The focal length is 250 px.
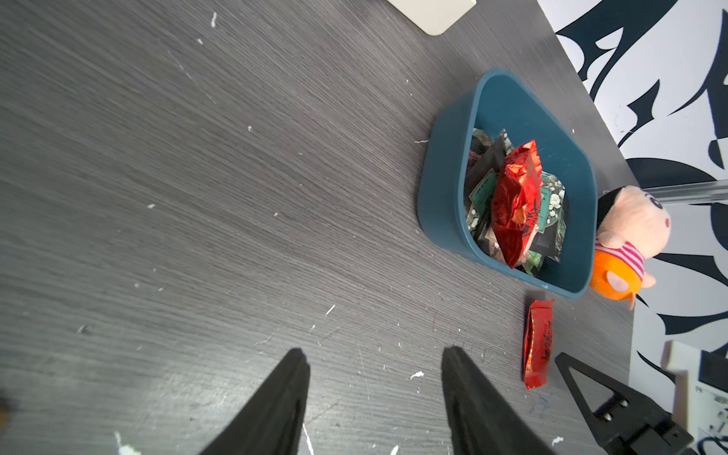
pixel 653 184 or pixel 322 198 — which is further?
pixel 653 184

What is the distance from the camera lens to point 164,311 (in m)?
0.149

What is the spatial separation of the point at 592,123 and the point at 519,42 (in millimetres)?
272

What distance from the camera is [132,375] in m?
0.140

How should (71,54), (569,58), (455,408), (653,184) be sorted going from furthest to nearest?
(653,184), (569,58), (71,54), (455,408)

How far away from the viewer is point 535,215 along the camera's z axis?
220 millimetres

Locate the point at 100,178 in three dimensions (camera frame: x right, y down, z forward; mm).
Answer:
(-146, -21, 139)

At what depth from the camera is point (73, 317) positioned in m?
0.130

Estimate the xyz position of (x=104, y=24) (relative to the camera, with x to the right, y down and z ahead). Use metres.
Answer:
(-0.149, -0.103, 0.143)

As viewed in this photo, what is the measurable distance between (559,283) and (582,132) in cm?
34.5

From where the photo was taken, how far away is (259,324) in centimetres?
17.4

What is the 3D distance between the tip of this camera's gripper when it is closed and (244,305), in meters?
0.112

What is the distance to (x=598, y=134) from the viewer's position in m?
0.530

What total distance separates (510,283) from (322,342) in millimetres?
258

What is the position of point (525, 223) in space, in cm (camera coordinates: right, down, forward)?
(12.9, 0.2, 21.0)

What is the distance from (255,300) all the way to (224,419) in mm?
70

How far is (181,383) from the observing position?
0.150 meters

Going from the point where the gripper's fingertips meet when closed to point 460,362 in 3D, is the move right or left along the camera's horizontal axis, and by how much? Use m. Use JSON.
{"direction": "right", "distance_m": 0.030}

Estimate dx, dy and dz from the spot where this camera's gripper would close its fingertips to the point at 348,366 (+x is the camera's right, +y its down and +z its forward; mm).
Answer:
(-16, 61, 112)

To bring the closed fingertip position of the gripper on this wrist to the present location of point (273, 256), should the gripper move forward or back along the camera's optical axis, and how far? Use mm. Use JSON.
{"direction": "forward", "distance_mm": 87}

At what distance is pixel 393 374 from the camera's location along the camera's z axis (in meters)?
0.230

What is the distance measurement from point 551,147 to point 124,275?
1.339ft

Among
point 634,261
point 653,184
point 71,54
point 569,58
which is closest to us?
point 71,54

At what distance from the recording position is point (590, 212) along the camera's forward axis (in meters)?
0.319

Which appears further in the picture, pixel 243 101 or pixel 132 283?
pixel 243 101

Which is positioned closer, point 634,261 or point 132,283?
point 132,283

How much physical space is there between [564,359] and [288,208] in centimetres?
35.7
